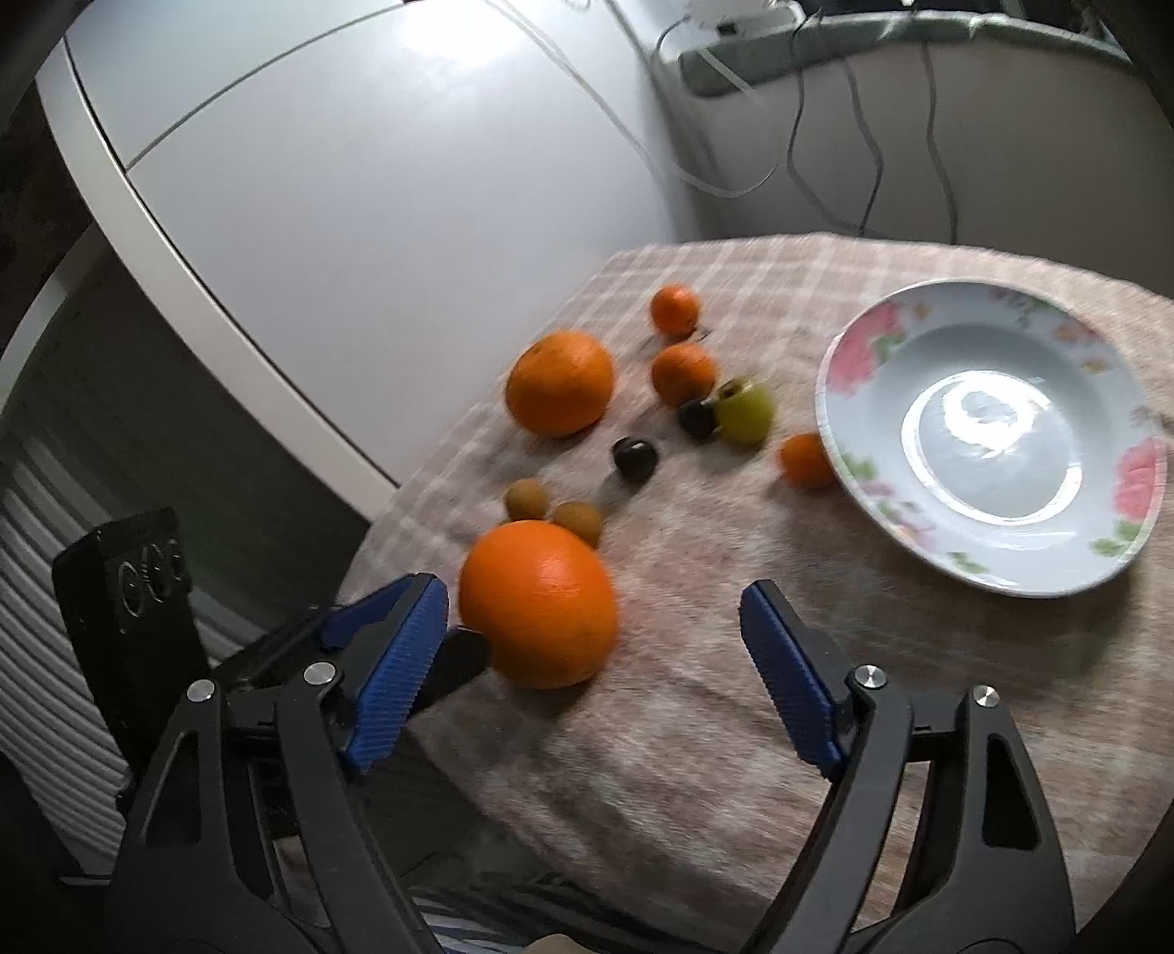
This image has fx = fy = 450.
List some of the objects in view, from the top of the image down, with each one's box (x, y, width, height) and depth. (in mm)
1. orange fruit: [649, 284, 52, 53], 297 mm
2. orange fruit: [505, 329, 110, 108], 266 mm
3. orange fruit: [650, 341, 68, 67], 245 mm
4. green fruit: [714, 377, 61, 68], 211 mm
5. dark round fruit: [676, 398, 42, 43], 235 mm
6. orange fruit: [779, 432, 57, 57], 181 mm
7. dark round fruit: [612, 437, 47, 47], 234 mm
8. small brown fruit: [504, 478, 46, 43], 252 mm
9. small brown fruit: [551, 501, 53, 46], 222 mm
10. orange fruit: [459, 520, 159, 168], 156 mm

